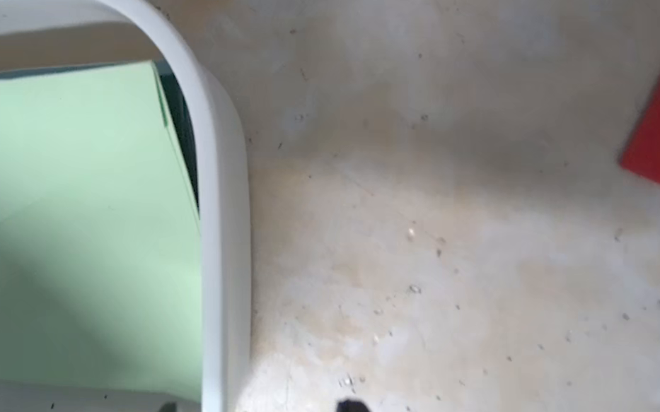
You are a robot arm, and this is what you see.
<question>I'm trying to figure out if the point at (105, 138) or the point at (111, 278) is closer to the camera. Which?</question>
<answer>the point at (105, 138)</answer>
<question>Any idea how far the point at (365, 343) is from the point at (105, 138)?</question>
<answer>11.3 cm</answer>
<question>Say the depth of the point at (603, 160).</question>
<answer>16.8 cm</answer>
